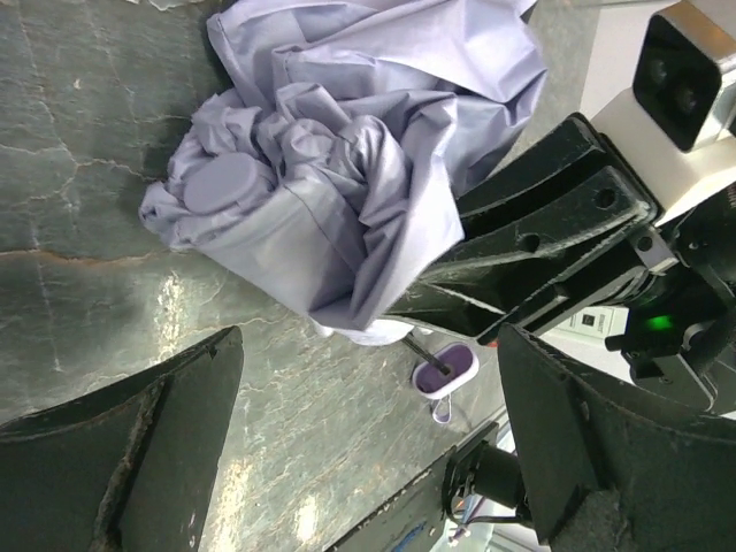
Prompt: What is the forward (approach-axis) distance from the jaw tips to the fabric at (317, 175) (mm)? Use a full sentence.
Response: Looking down the gripper's axis, the fingertips are behind the fabric at (317, 175) by 27 mm.

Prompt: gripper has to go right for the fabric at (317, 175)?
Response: no

